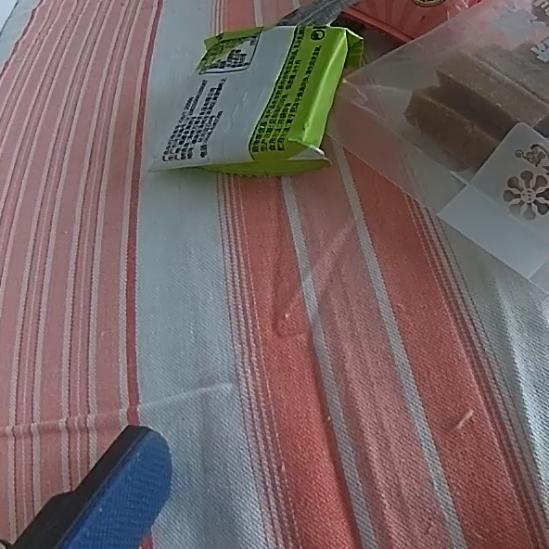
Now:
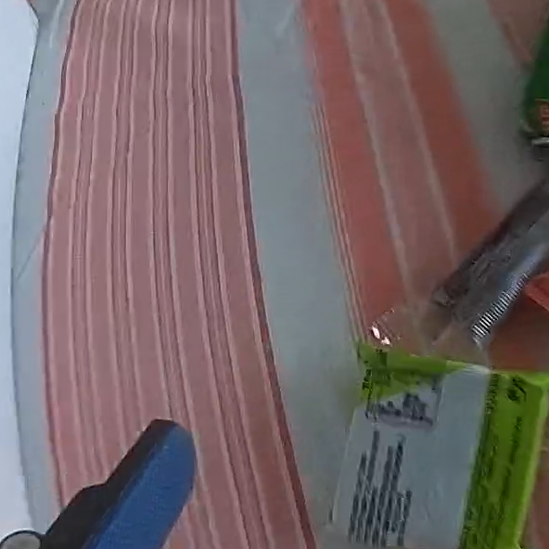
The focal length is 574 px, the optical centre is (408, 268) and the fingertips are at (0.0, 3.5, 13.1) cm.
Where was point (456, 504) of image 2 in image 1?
[256, 109]
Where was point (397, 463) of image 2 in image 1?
[215, 96]
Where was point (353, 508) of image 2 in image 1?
[172, 136]
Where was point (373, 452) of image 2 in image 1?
[198, 94]
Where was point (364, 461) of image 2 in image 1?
[190, 101]
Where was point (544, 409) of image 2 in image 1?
[343, 43]
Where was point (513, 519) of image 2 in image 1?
[305, 111]
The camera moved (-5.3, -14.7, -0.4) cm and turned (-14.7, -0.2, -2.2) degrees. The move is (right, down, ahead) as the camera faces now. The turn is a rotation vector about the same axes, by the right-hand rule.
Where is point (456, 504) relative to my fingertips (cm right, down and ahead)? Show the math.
In image 1: (256, 109)
Lens distortion: noticeable, but triangulation still works here
Corrected for the turn = (256, 109) rotated by (14.7, 0.2, 2.2) degrees = (251, -72)
Parallax in y = -72 - 504 = -576 px
Pixels from centre = -72 - 268 = -340 px
Depth = (focal length · move down - pixels from centre · move ahead) / parallax = (574 · (-14.7) - (-340) · (-0.4)) / (-576) = (-8437.8 - 136) / (-576) = -8573.8 / (-576) = 14.9 cm
Right of the camera ≈ 1.3 cm
Down from the camera ≈ 6.6 cm
Offset = (right, down, depth) - fingertips = (1.3, 6.6, 14.9) - (0.0, 3.5, 13.1) = (1.3, 3.1, 1.8) cm
Between the fingers? no
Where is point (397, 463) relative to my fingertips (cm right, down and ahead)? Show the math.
In image 1: (215, 96)
Lens distortion: noticeable, but triangulation still works here
Corrected for the turn = (215, 96) rotated by (14.7, 0.2, 2.2) degrees = (204, -90)
Parallax in y = -90 - 463 = -553 px
Pixels from centre = -90 - 268 = -358 px
Depth = (focal length · move down - pixels from centre · move ahead) / parallax = (574 · (-14.7) - (-358) · (-0.4)) / (-553) = (-8437.8 - 143.2) / (-553) = -8581 / (-553) = 15.5 cm
Right of the camera ≈ -0.3 cm
Down from the camera ≈ 5.5 cm
Offset = (right, down, depth) - fingertips = (-0.3, 5.5, 15.5) - (0.0, 3.5, 13.1) = (-0.3, 2.0, 2.4) cm
Between the fingers? no
